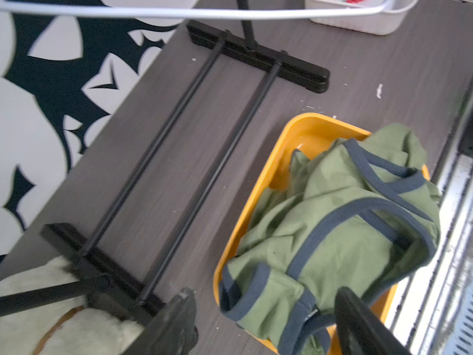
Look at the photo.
Please say distance from gripper finger tip until the white plush toy. Give it in centimetres. Tell me briefly.
43.2 cm.
